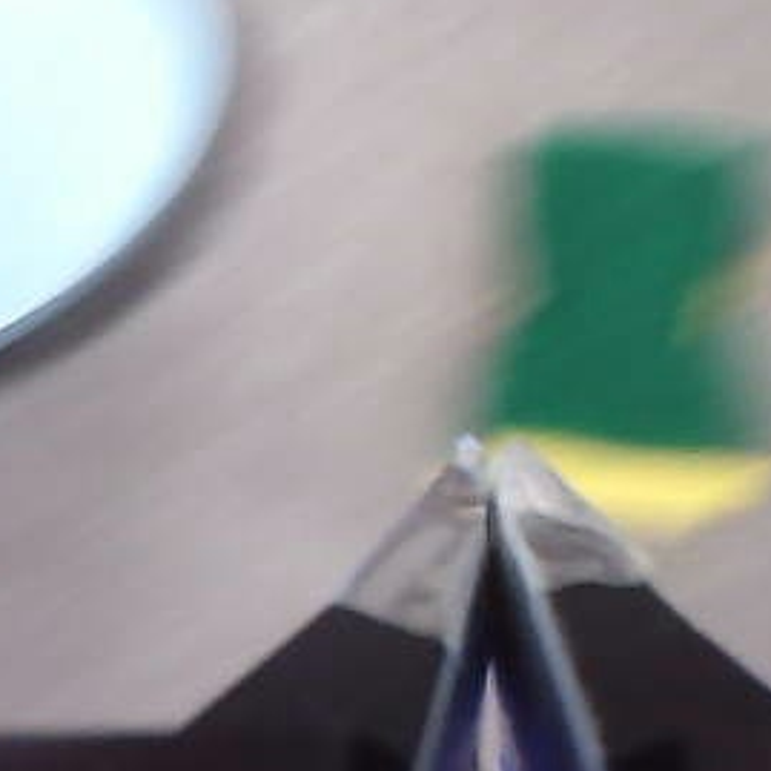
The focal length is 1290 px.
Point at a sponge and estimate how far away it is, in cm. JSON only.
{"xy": [626, 379], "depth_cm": 30.6}
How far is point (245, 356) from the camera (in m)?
0.354
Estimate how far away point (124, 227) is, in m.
0.363
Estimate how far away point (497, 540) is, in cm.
11.0
